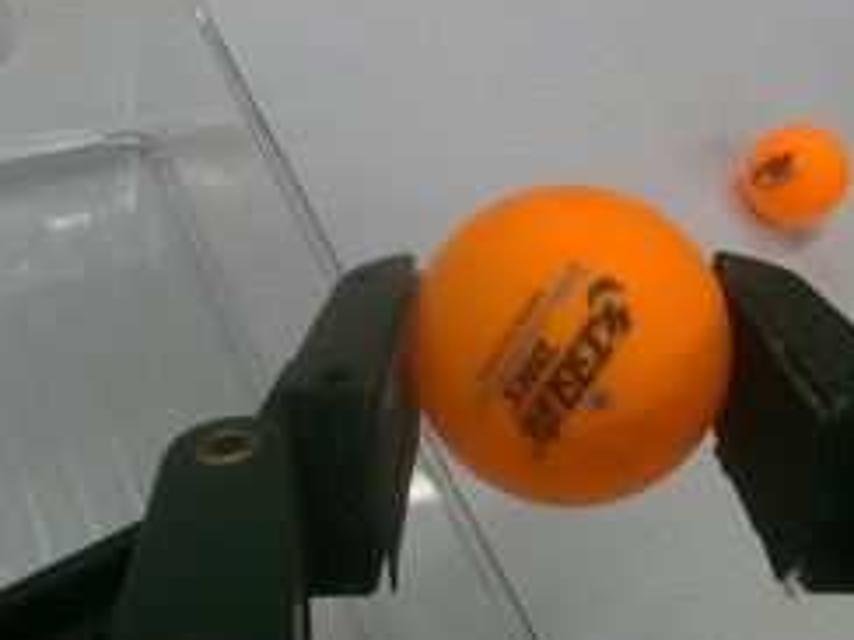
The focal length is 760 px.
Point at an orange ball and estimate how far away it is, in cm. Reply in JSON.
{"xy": [568, 358], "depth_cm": 6.9}
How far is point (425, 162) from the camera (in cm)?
27.0
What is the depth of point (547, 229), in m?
0.075
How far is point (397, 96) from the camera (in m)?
0.282
